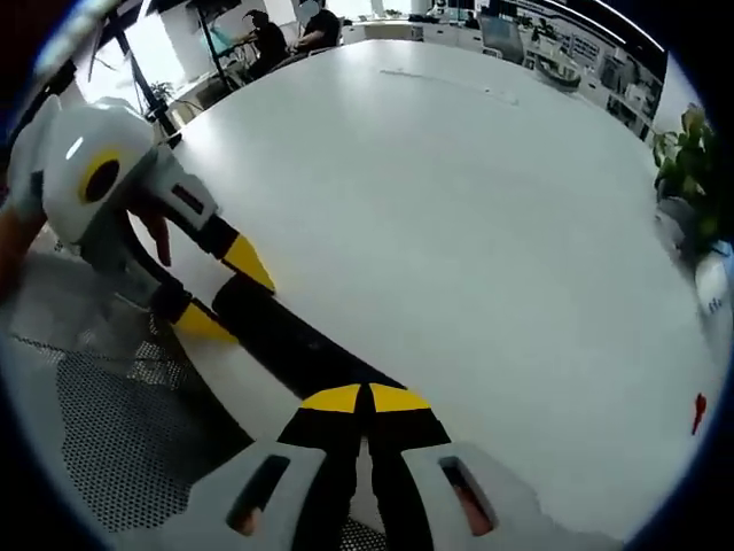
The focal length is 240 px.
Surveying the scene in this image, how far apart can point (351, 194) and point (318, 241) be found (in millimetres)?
58

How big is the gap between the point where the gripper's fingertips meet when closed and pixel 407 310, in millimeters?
49

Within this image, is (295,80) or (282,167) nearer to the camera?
(282,167)

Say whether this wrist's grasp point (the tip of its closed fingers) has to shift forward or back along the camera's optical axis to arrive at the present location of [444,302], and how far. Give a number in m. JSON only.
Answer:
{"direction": "forward", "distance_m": 0.032}

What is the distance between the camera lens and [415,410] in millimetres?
79

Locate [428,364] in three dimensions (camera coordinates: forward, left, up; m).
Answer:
(0.142, -0.040, -0.056)

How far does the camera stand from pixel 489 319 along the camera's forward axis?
150 mm

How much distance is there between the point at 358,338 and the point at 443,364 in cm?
5.8

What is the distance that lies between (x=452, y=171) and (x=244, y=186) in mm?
232

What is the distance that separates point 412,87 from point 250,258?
0.421 meters

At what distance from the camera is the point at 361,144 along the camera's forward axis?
0.837ft

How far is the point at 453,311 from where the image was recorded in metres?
0.156

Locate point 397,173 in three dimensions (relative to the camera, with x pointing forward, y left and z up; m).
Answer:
(0.223, -0.032, 0.100)

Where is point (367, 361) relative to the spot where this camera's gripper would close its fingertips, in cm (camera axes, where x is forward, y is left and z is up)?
(2.0, 1.0, 0.1)

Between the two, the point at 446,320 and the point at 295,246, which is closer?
the point at 446,320

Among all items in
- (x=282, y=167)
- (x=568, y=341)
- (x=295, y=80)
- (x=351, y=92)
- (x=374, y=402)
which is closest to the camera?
(x=374, y=402)

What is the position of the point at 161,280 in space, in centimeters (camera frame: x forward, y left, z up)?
(10.3, 11.8, -0.3)

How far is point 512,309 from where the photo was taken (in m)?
0.150

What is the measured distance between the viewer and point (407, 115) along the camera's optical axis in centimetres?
28.3

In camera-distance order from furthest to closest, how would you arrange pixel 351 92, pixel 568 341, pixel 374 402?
pixel 351 92 → pixel 568 341 → pixel 374 402

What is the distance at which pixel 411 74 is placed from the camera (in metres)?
0.389

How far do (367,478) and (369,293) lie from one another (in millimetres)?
127

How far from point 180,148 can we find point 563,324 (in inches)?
27.86

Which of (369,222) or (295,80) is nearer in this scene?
(369,222)

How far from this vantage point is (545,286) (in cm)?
15.4

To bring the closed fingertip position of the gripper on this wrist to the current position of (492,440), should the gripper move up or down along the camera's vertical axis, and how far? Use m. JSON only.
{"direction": "down", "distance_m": 0.050}

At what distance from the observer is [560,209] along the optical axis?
185 millimetres
